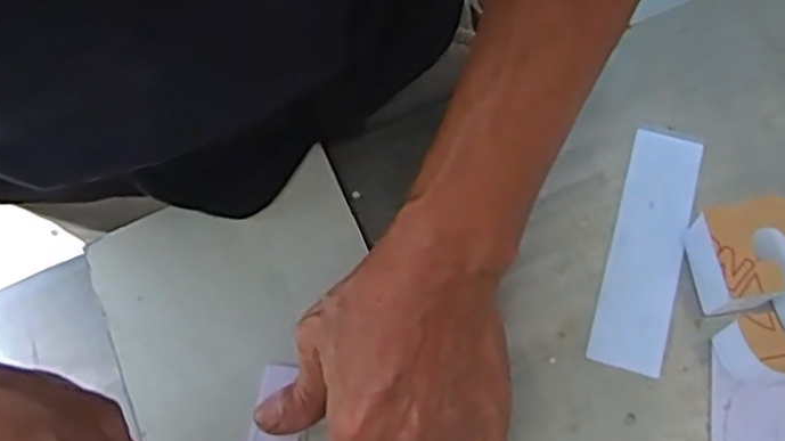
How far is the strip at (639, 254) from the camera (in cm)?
42.3
